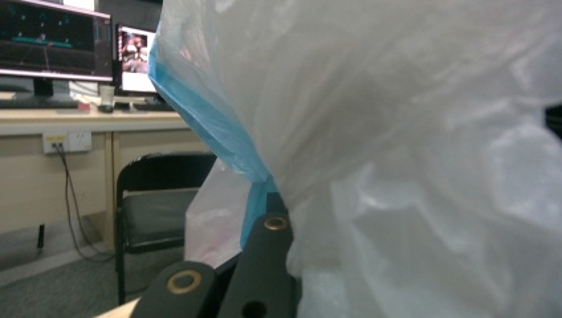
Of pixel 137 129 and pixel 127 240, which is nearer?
pixel 127 240

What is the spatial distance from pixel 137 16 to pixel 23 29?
10.870 feet

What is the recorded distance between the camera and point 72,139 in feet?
4.031

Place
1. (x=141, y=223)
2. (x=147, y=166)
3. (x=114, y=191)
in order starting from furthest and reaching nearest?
(x=114, y=191), (x=141, y=223), (x=147, y=166)

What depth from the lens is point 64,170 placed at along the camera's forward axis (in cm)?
125.5

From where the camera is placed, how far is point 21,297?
1194mm

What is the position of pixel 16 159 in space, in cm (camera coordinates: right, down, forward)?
(-105.7, 0.2, 114.0)

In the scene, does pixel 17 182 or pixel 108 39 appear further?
pixel 108 39

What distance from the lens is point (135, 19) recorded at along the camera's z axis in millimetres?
4088

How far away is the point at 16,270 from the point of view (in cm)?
131.2

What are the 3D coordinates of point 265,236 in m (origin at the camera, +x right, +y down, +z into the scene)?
(-0.004, 0.019, 0.072)

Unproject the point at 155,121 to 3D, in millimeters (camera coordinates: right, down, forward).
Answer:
(-643, -195, 1471)

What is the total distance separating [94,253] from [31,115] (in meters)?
0.722

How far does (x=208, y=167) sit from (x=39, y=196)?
0.801 m

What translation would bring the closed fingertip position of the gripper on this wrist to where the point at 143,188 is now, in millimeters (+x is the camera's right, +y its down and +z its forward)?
(-490, 96, 888)

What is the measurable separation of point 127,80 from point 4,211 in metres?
0.828

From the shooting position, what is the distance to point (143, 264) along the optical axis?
146.9 centimetres

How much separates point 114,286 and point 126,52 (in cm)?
118.5

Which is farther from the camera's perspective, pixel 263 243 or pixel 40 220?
pixel 40 220

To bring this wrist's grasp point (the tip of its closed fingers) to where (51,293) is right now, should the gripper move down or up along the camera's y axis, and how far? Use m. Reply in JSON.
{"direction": "down", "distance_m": 0.569}

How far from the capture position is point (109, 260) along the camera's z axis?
4.726ft

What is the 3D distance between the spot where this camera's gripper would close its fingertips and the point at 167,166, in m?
0.939

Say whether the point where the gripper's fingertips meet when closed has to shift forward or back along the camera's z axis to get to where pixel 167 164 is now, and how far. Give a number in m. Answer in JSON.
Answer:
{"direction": "forward", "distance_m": 0.850}

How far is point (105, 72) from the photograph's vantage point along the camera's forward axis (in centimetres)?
151.6

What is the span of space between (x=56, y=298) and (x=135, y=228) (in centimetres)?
53.1

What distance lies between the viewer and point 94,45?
145.2 cm

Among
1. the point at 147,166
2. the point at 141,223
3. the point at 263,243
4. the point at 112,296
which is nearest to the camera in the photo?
the point at 263,243
